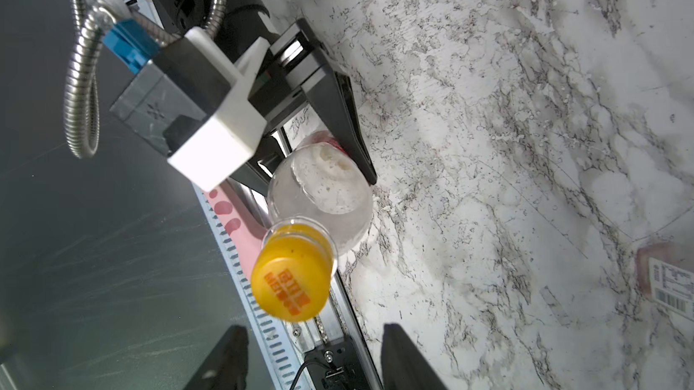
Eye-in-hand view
Given the bottle located at (319, 193) and the orange-yellow cap located at (291, 277), the closer one to the gripper is the orange-yellow cap.
